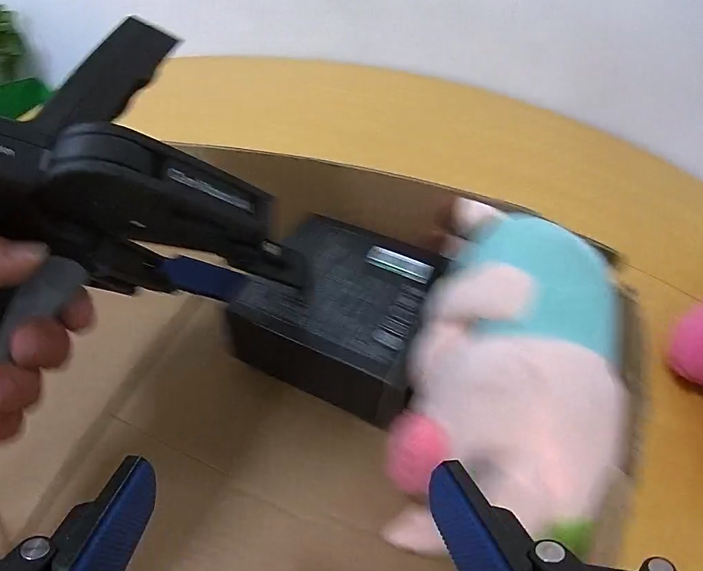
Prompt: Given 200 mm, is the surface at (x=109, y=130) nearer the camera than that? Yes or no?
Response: Yes

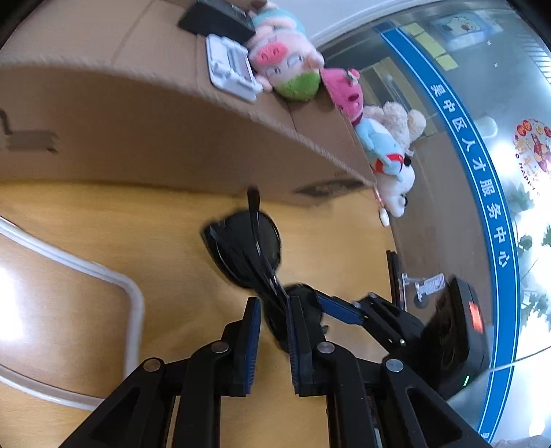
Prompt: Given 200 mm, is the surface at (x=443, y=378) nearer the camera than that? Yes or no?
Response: Yes

